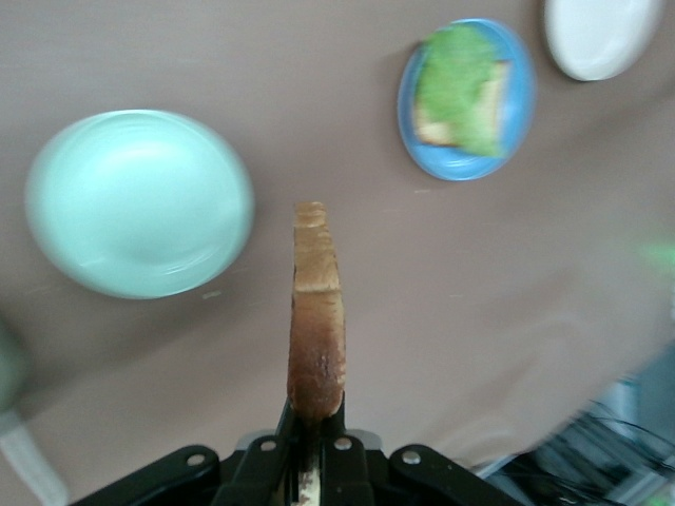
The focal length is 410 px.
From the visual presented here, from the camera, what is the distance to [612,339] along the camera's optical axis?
86.2 centimetres

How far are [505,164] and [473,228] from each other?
10.5 centimetres

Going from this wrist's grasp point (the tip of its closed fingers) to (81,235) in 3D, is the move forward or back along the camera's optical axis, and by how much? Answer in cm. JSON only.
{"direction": "forward", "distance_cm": 25.9}

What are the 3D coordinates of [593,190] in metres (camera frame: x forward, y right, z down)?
(0.696, 0.434, -0.116)

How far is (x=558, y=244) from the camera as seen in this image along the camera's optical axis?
2.319 ft

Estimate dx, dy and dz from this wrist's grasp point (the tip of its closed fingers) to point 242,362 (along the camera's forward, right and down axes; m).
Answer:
(0.391, -0.124, 0.080)

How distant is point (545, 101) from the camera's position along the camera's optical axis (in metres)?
0.600

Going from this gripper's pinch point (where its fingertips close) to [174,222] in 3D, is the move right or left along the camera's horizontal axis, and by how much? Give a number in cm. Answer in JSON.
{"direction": "left", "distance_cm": 17.7}

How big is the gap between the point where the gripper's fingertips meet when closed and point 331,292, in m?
0.058

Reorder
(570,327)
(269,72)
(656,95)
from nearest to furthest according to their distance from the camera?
(269,72), (656,95), (570,327)

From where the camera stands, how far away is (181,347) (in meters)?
0.517

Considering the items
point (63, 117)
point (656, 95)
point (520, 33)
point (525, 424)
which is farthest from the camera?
point (525, 424)

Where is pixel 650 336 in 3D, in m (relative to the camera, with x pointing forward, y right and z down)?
(0.915, 0.699, 0.179)

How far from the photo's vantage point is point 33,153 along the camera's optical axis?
1.304ft

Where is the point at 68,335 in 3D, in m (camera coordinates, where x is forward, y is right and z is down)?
(0.462, -0.311, 0.089)

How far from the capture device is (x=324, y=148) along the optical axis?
0.503 metres

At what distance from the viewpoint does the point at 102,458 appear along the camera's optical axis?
1.721 feet

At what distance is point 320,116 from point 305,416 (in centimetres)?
42.1

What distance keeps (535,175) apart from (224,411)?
0.586 m

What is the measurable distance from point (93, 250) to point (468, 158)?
480 mm

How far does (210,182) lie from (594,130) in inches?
23.66

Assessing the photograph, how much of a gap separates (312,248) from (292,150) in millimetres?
352

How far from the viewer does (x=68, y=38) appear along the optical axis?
37.9 centimetres

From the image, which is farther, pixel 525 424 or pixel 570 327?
pixel 525 424

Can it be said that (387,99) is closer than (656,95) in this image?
Yes

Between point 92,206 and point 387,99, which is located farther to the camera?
point 387,99

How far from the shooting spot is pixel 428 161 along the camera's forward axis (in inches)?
21.21
